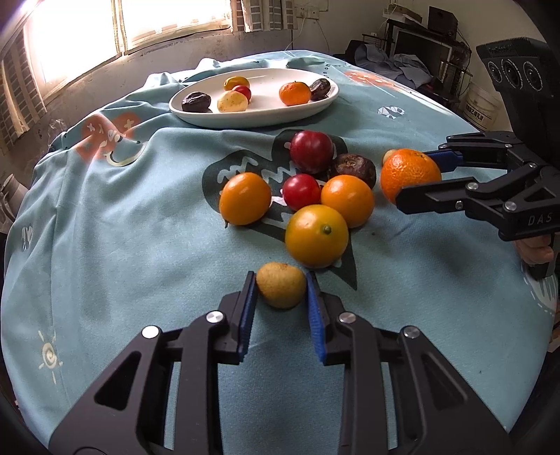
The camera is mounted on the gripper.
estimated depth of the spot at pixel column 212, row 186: 179 mm
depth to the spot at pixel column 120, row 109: 242 mm
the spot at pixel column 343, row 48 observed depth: 1061 mm
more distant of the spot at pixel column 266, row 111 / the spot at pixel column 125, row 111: the spot at pixel column 125, row 111
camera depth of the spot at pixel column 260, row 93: 314 mm
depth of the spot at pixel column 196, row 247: 143 mm
